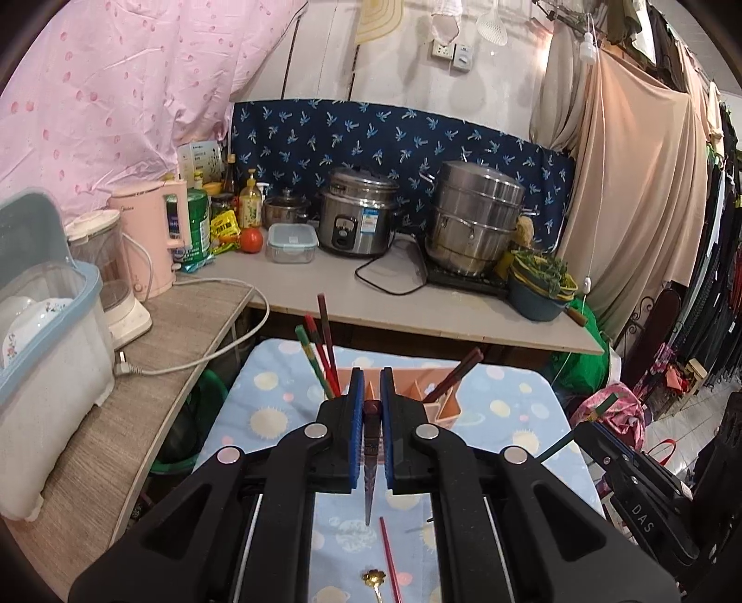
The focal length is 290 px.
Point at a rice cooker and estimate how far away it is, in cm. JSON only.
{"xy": [357, 218], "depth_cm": 82.4}
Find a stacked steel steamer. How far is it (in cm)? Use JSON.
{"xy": [478, 218], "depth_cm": 72.8}
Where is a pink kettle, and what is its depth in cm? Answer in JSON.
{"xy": [153, 232], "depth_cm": 46.1}
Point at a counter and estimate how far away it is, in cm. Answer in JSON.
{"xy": [371, 302], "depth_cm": 70.7}
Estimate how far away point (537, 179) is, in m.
0.96
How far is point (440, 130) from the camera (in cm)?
91.7
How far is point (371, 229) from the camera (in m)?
0.86
